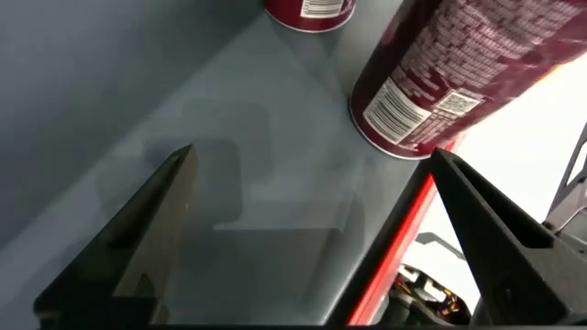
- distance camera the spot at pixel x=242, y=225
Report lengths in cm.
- 14.5 cm
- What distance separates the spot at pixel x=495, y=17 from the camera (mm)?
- 89 mm
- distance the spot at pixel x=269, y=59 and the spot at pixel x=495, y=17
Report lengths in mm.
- 119 mm
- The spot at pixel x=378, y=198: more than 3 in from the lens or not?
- Yes
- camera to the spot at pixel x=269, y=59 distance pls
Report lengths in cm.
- 17.9 cm
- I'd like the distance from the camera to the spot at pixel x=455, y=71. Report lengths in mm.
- 110 mm
